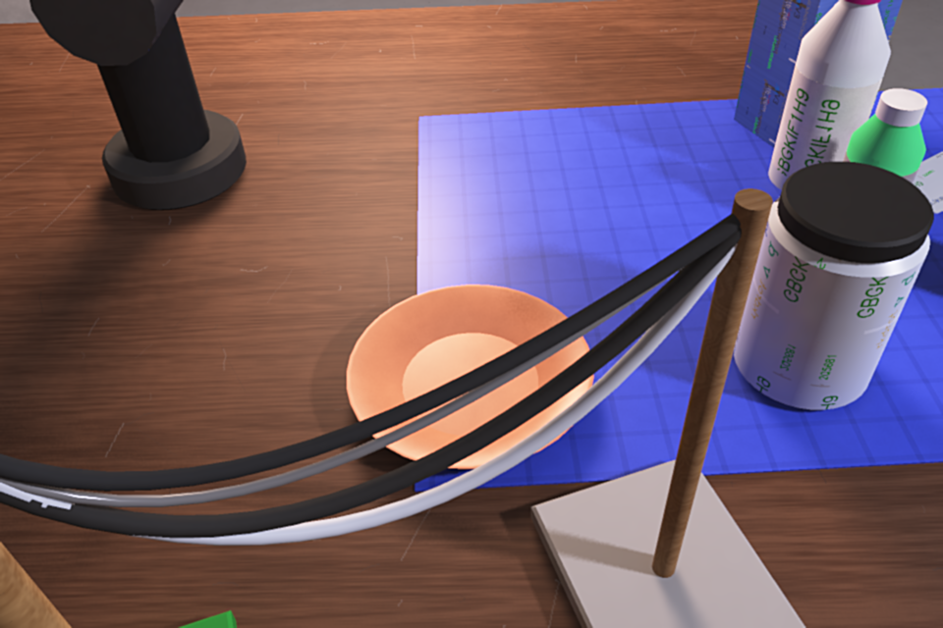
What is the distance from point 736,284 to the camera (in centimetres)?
29.0

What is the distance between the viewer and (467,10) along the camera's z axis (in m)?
0.991

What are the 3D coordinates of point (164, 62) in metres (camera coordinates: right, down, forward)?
(-0.246, -0.202, 0.659)

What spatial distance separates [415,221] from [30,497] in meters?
0.473

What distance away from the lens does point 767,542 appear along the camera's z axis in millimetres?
465

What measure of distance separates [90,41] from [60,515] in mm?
478

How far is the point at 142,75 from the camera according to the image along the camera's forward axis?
2.148 feet

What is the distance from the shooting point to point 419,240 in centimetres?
67.2

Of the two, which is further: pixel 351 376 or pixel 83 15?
pixel 83 15

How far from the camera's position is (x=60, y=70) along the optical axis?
36.16 inches

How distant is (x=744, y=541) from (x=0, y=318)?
0.551 m

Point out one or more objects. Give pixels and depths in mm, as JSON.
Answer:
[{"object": "plate", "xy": [449, 349], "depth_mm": 576}]

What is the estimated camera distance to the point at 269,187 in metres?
0.737

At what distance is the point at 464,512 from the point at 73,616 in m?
0.222

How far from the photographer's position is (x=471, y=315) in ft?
1.942

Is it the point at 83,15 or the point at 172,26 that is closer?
the point at 83,15

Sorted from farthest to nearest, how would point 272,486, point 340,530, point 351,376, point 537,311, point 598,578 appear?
point 537,311 > point 351,376 > point 598,578 > point 340,530 > point 272,486

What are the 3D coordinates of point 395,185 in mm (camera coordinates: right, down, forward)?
(-68, -114, 732)
